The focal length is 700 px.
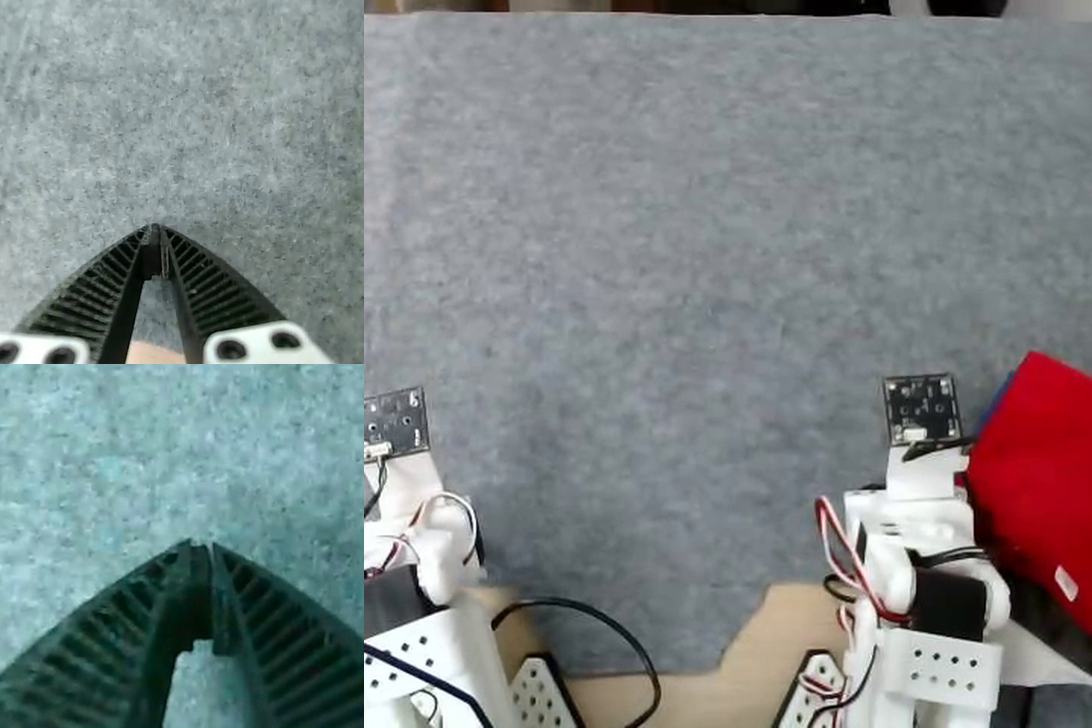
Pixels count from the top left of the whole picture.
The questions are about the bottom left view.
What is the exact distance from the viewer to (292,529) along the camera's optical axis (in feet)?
0.446

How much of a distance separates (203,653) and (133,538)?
26mm

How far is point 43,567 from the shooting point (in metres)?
0.140

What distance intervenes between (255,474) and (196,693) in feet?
0.143

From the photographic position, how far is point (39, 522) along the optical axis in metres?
0.140

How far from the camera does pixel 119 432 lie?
13.8 cm

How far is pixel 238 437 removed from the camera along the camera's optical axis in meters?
0.136

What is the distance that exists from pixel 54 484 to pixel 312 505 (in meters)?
0.050

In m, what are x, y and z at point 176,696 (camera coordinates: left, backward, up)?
(0.001, -0.139, -0.028)

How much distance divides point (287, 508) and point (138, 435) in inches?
1.28

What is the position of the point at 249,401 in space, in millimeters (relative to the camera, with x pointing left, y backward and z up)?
(-13, -135, 28)

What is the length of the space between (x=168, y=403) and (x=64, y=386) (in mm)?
21

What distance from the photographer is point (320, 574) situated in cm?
13.6

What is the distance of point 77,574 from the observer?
0.458 feet

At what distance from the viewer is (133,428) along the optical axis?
0.137 m

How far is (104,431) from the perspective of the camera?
138 mm

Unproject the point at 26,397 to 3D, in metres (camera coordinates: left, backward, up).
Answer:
(0.030, -0.139, 0.029)
